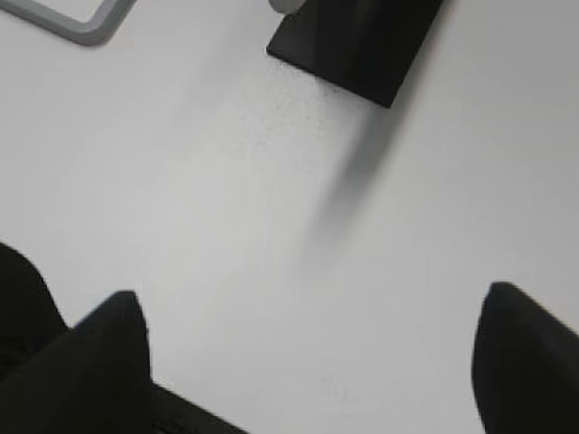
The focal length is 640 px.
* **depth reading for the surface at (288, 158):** 34.7 centimetres
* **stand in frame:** true
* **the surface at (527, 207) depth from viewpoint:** 33.9 centimetres
